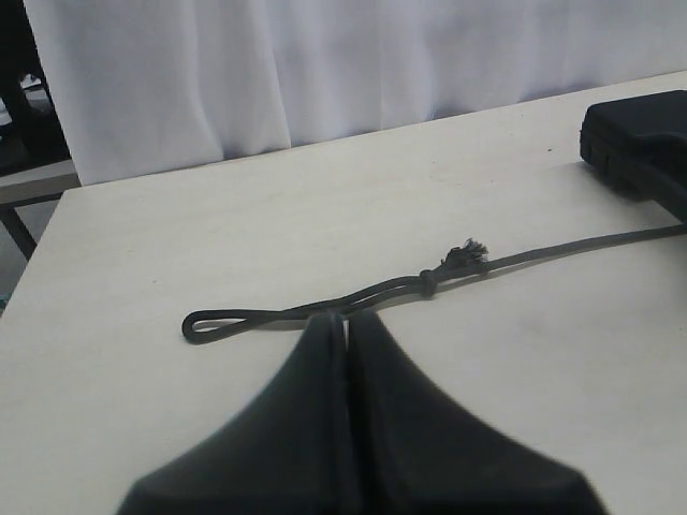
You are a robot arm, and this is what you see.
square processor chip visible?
no
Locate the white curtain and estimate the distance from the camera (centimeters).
(323, 63), 65 cm
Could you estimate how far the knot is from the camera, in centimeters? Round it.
41 cm
